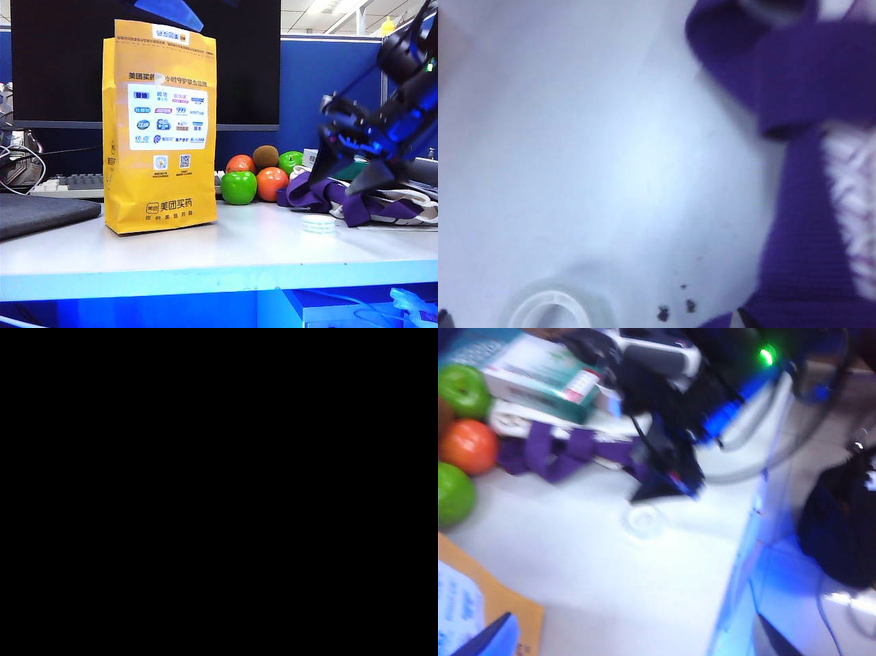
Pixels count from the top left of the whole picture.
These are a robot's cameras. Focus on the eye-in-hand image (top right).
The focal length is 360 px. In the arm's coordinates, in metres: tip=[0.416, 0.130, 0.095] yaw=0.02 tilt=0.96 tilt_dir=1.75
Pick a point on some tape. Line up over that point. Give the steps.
Tape: at (557, 323)
Where the gripper would land: (640, 319)
Error right in the image: about -0.038 m
Error up in the image: about -0.002 m
Image right, in the arm's axes = (cos(yaw), sin(yaw)) = (cos(0.02), sin(0.02)) = (1.000, 0.020)
Image up, in the arm's axes = (-sin(yaw), cos(yaw)) = (-0.020, 1.000)
Move = error right * image right + error up * image up = -0.038 * (1.000, 0.020) + (-0.002) * (-0.020, 1.000) = (-0.038, -0.003) m
Target = tip + move = (0.416, 0.130) + (-0.038, -0.003) = (0.378, 0.127) m
Length of the move = sqrt((-0.038)^2 + (-0.003)^2) = 0.038 m
Lined up before the move (within 0.02 m)? 0.038 >= 0.02, so no
